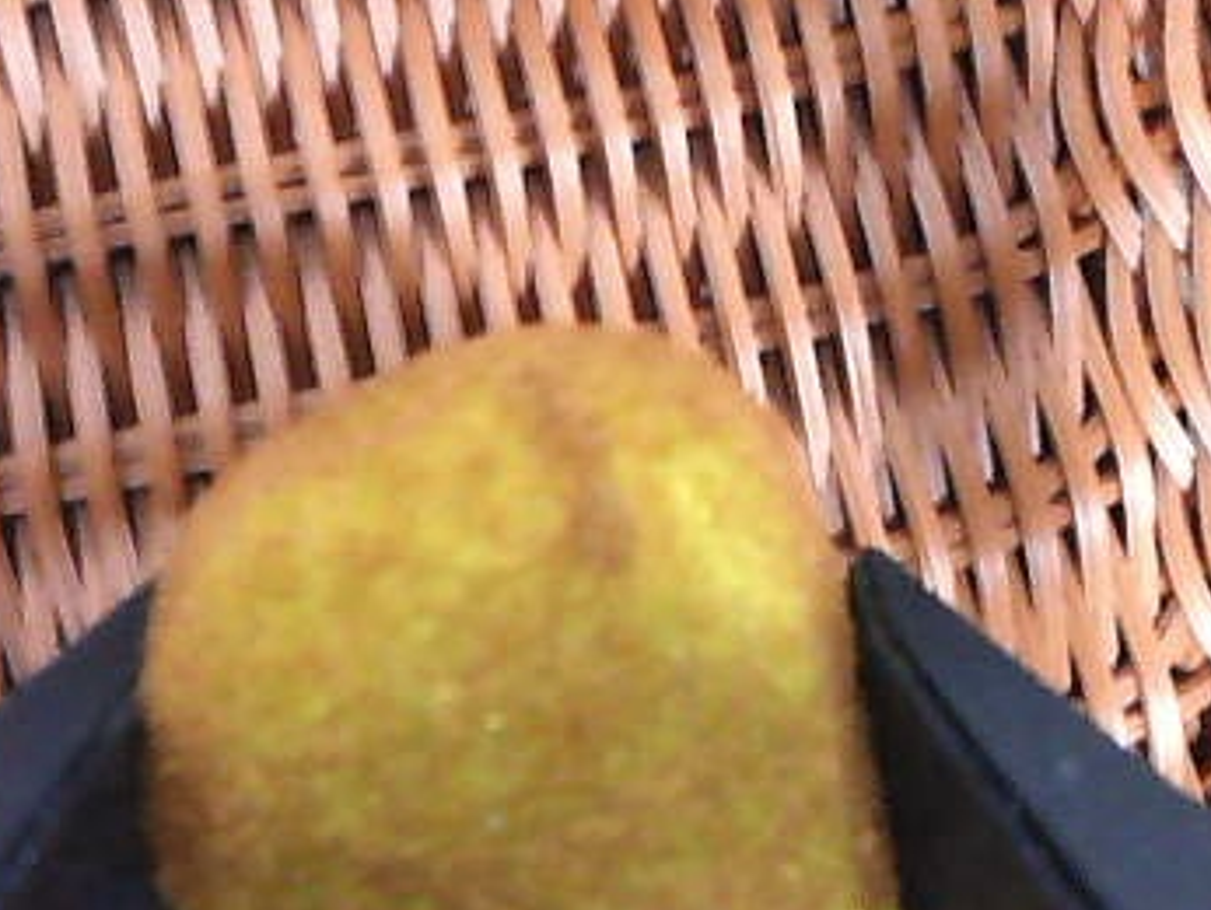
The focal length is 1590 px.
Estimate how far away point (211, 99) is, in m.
0.147
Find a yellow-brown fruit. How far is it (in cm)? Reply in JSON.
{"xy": [530, 691], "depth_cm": 9.6}
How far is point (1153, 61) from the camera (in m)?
0.143
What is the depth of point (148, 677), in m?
0.102
